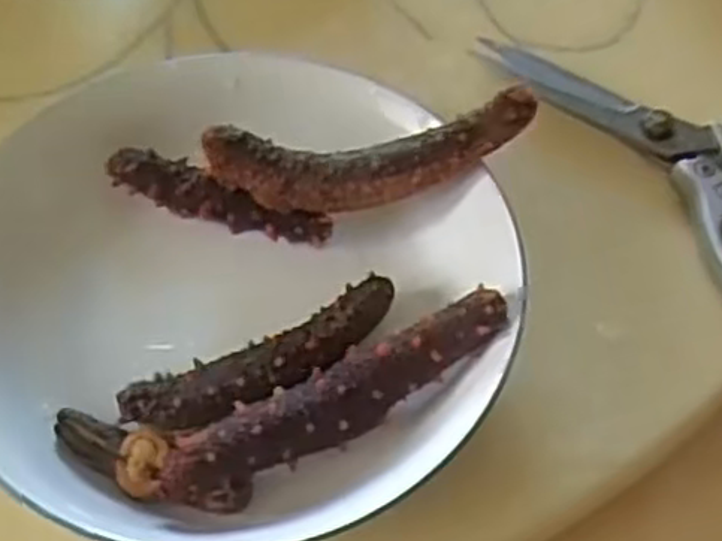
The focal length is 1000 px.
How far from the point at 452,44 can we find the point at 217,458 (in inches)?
8.72

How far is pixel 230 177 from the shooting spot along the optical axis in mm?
334

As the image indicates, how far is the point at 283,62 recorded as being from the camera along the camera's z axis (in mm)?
366

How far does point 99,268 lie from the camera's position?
337mm

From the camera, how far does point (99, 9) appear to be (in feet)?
1.414

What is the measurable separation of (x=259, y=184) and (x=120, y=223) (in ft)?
0.172

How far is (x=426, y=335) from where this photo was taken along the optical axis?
0.302 m

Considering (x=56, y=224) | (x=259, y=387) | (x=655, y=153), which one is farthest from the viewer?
(x=655, y=153)

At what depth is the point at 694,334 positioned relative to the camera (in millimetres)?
347

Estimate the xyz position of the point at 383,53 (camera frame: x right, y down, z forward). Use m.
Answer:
(0.009, -0.091, 0.423)

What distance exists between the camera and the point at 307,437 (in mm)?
291

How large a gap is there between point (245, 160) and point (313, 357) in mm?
72

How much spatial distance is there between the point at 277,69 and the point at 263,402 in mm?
133

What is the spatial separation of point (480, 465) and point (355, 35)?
201 mm

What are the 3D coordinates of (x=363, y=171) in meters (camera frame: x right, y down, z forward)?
(0.001, -0.033, 0.332)

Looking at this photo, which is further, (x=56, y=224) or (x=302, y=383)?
(x=56, y=224)

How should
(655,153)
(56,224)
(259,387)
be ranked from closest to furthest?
1. (259,387)
2. (56,224)
3. (655,153)

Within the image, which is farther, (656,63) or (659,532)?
(656,63)

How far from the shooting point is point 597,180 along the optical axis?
0.379 meters

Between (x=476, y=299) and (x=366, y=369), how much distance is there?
0.128 feet

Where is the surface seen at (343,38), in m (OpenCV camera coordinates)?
(-0.008, -0.099, 0.429)

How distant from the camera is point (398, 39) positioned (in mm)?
427

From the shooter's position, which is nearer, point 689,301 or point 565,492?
point 565,492
